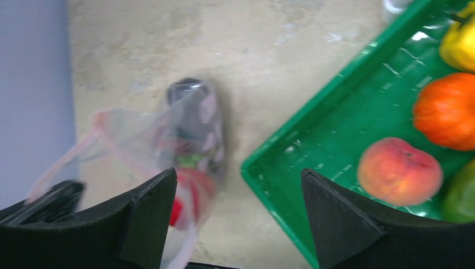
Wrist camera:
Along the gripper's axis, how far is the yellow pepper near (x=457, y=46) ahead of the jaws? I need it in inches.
6.0 inches
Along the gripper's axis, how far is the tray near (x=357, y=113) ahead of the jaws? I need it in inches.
6.8 inches
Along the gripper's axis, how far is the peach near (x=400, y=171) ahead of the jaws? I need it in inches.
2.5 inches
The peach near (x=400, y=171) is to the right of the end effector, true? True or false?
true
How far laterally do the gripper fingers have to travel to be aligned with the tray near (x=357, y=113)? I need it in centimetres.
16.2 centimetres to the right
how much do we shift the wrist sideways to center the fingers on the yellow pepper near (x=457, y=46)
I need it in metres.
0.222 metres to the right
